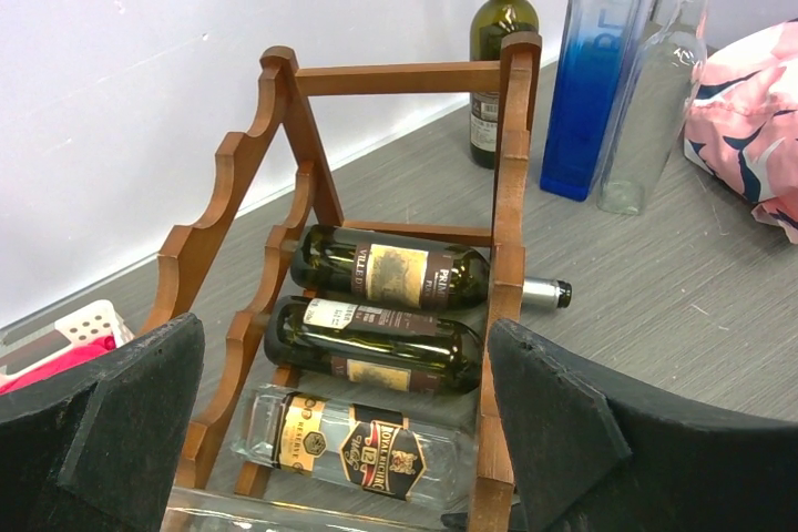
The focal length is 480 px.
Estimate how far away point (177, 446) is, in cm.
12.7
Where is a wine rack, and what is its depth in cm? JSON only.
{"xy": [507, 77], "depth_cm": 37.2}
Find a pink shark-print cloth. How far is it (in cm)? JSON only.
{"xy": [755, 111], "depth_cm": 51.9}
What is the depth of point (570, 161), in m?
0.557
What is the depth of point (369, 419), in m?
0.393
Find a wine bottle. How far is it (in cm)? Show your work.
Pixel: (396, 349)
Opposite edges: (368, 383), (380, 309)
Apparent size = √((380 - 368)² + (383 - 309)²) = 75 px
Physical size ≈ 7.0 cm
Distance from the camera = focal length · physical size / apparent size = 480 · 7.0 / 75 = 44.8 cm
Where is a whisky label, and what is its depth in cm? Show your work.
Pixel: (382, 453)
Opposite edges: (343, 443), (424, 461)
Apparent size = √((424 - 343)² + (461 - 443)²) = 83 px
Physical size ≈ 6.6 cm
Distance from the camera = focal length · physical size / apparent size = 480 · 6.6 / 83 = 38.2 cm
